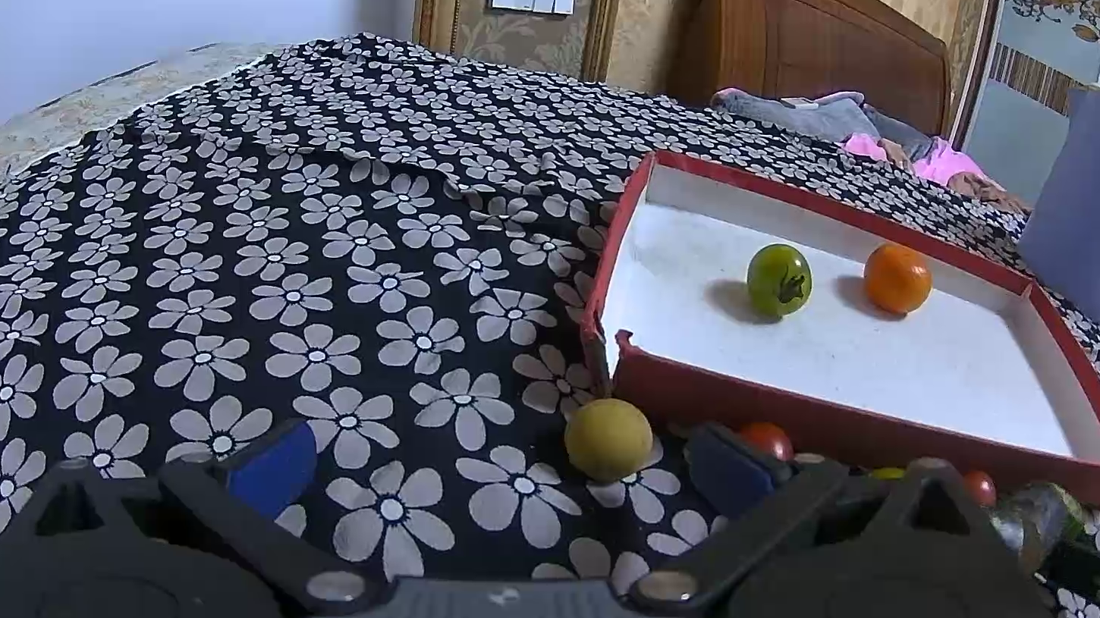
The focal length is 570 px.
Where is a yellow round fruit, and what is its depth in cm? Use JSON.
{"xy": [608, 439], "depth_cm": 16.0}
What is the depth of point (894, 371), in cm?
22.8
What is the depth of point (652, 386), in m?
0.179
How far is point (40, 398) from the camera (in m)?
0.144
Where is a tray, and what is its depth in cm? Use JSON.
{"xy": [824, 418], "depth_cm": 16.6}
